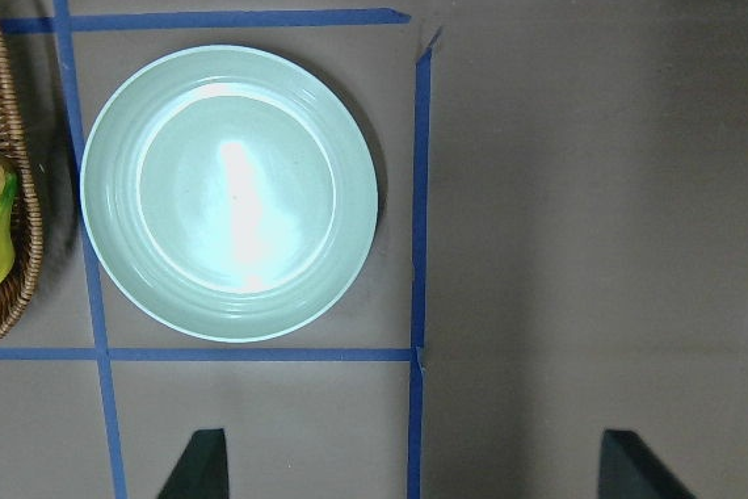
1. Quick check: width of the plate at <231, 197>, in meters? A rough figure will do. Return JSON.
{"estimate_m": 0.20}
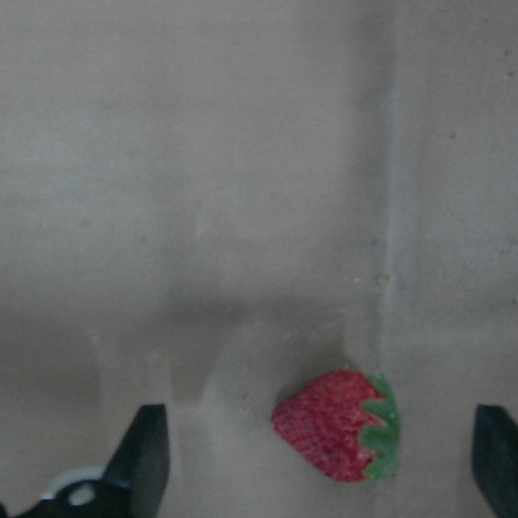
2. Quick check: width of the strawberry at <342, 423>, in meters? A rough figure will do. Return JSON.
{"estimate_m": 0.04}
